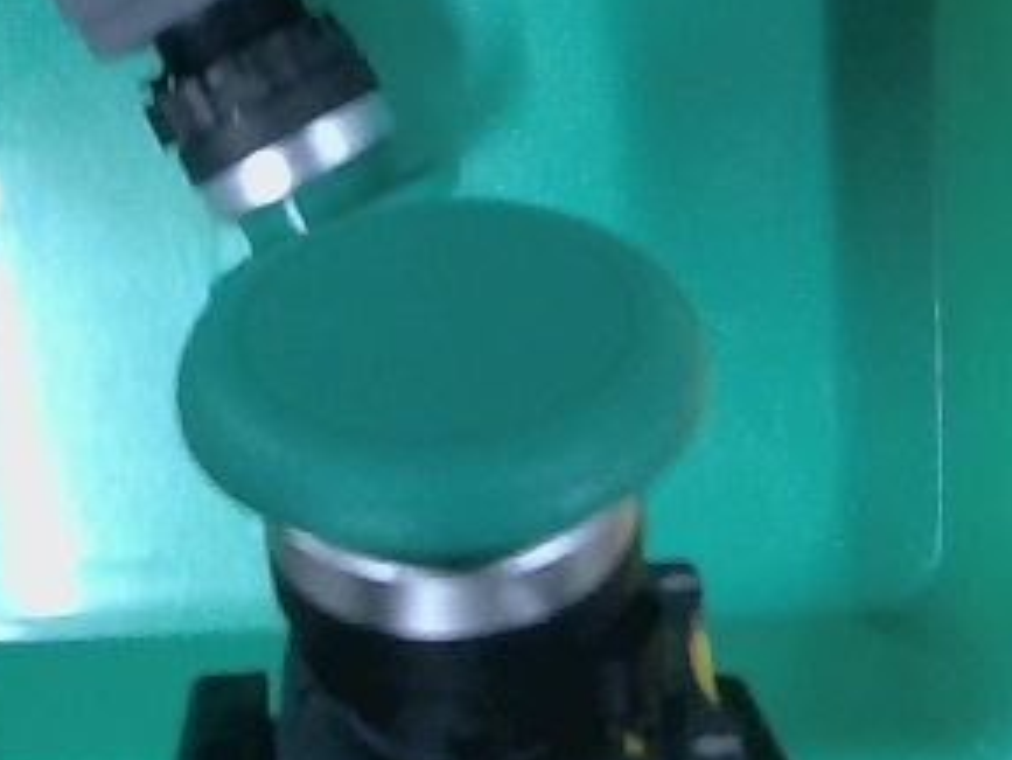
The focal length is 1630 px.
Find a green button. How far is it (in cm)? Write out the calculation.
Pixel: (428, 380)
Edge pixels: (180, 381), (705, 381)
Size in pixels = 705 − 180 = 525 px
Actual size ≈ 4.4 cm
Distance from the camera = focal length × actual size / size in pixels = 1630 × 4.4 / 525 = 13.7 cm
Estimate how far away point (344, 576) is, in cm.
13.0
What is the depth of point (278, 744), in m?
0.139
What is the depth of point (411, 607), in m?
0.129
